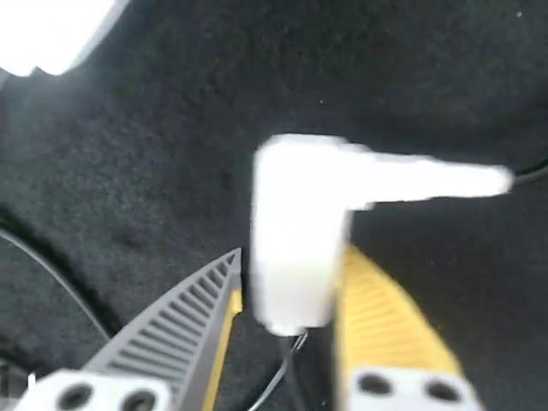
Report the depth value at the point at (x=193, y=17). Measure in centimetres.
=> About 12.0 cm
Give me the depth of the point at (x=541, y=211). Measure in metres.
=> About 0.123 m
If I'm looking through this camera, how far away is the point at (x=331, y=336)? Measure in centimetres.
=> About 13.7 cm
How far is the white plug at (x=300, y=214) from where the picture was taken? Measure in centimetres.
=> About 9.7 cm
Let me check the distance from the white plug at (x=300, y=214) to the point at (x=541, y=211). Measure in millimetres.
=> About 82 mm
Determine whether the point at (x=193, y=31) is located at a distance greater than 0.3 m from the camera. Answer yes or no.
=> No
